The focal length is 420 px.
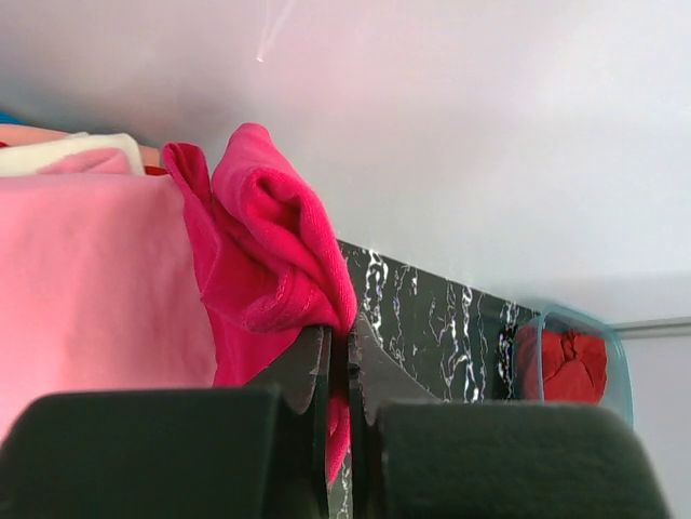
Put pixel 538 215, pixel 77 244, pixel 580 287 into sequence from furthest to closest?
pixel 580 287, pixel 538 215, pixel 77 244

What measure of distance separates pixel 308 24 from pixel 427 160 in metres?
0.168

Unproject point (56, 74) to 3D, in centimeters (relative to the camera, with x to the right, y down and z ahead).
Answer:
(-22.0, -14.3, 31.5)

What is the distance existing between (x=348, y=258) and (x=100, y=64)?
1.218 feet

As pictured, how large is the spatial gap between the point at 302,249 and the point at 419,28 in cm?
19.0

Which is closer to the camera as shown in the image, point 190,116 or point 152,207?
point 152,207

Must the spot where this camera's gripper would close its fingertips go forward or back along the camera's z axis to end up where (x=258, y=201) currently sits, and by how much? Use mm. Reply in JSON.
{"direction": "back", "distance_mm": 23}

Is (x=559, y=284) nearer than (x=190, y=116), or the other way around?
(x=190, y=116)

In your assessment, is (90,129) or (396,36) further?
(90,129)

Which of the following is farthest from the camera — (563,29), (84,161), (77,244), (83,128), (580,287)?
(580,287)

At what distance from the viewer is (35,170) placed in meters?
0.265

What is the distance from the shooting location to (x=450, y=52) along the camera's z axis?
0.855 feet

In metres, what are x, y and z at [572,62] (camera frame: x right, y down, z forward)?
(0.139, -0.124, 0.257)

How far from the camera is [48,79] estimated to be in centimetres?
32.2

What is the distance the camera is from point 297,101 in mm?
320

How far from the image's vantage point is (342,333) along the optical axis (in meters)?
0.115

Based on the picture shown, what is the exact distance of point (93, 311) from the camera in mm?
267

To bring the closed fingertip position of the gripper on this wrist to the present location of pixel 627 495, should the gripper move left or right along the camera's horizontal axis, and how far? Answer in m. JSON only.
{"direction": "right", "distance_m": 0.022}

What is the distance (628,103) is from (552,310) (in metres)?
0.556

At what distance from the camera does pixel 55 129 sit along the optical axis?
386 millimetres

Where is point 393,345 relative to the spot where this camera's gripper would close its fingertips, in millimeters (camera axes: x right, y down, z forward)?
(70, 100, 467)

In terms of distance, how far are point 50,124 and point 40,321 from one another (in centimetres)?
22.8

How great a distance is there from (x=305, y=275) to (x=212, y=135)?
29.9cm

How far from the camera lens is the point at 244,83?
306 millimetres

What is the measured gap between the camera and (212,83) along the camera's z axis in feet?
1.015

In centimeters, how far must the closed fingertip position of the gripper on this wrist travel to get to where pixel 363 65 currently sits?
19.9

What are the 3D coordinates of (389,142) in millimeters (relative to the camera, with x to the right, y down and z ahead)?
(36, -104, 360)
